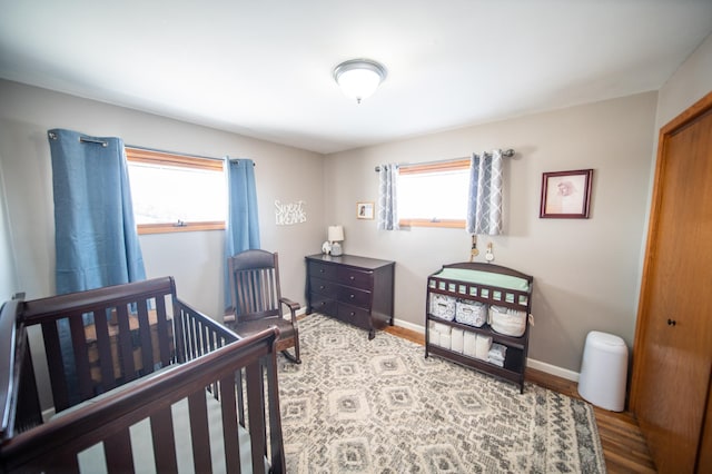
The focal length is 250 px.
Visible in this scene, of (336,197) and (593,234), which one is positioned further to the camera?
(336,197)

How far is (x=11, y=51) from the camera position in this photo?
4.55 ft

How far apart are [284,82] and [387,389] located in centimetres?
248

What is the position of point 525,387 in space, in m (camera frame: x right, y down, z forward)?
(1.43, 1.27, 2.13)

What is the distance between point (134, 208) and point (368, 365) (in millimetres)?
2520

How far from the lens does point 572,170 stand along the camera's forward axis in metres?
2.11

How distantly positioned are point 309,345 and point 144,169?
91.3 inches

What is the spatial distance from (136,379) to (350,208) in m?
2.77

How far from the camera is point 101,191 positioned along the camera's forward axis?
76.7 inches

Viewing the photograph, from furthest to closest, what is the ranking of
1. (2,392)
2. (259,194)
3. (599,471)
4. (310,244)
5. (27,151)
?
(310,244), (259,194), (27,151), (599,471), (2,392)

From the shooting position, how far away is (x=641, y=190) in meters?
1.89

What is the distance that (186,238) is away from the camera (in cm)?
251

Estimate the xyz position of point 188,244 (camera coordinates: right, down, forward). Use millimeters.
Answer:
(-1663, 72, 2521)

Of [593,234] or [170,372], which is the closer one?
[170,372]

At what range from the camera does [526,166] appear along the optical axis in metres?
2.31

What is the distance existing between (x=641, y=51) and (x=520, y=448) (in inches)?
95.1

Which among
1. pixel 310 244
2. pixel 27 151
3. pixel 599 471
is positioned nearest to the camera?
pixel 599 471

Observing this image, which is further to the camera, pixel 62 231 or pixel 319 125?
pixel 319 125

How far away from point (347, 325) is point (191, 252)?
1.95 m

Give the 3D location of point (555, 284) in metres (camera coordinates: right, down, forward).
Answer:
(1.77, 0.42, 2.25)

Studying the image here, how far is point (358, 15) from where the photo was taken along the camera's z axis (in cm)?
115

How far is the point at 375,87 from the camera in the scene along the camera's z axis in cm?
161

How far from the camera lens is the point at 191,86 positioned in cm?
178
